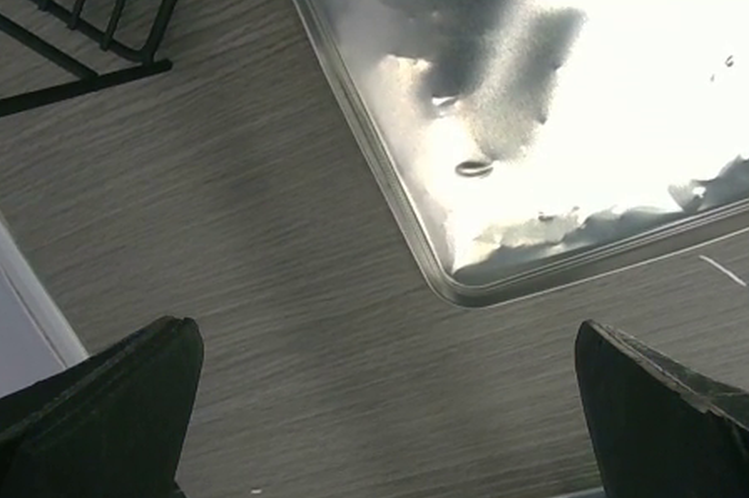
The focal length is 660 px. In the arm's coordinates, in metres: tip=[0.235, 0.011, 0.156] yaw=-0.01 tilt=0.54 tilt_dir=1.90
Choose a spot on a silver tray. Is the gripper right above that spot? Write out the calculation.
Silver tray: pixel (594, 52)
Going straight down, the gripper lands at: (455, 171)
Gap right in the picture ~ 0.051 m
Gap up in the picture ~ 0.051 m
Picture right, in the arm's axes = (cos(yaw), sin(yaw)) = (cos(-0.01), sin(-0.01)) = (1.000, -0.010)
Picture up, in the arm's axes = (-sin(yaw), cos(yaw)) = (0.010, 1.000)
Move = gap right * picture right + gap up * picture up = 0.051 * (1.000, -0.010) + 0.051 * (0.010, 1.000) = (0.052, 0.050) m
Goal = tip + move = (0.235, 0.011) + (0.052, 0.050) = (0.287, 0.061) m
Length of the move = sqrt(0.052**2 + 0.050**2) = 0.072 m
Lined up (within 0.02 m)? 0.072 >= 0.02, so no
